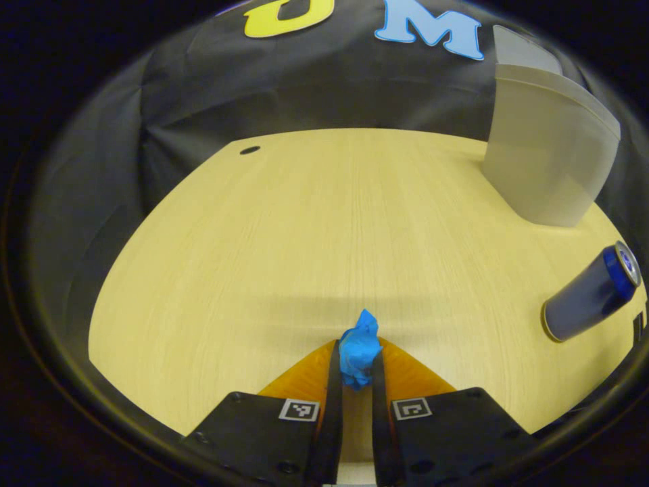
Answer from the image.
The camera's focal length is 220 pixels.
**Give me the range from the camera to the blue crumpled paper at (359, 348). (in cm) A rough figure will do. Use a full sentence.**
The distance from the camera to the blue crumpled paper at (359, 348) is 11cm.

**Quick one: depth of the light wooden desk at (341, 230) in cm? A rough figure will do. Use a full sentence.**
The range from the camera to the light wooden desk at (341, 230) is 24cm.

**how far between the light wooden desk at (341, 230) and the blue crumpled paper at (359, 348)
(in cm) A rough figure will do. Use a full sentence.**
The distance separating the light wooden desk at (341, 230) and the blue crumpled paper at (359, 348) is roughly 16cm.

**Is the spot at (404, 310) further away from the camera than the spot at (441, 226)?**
no

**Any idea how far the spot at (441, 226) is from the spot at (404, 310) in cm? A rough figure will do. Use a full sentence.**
The spot at (404, 310) lies at a distance from the spot at (441, 226) of about 13cm.

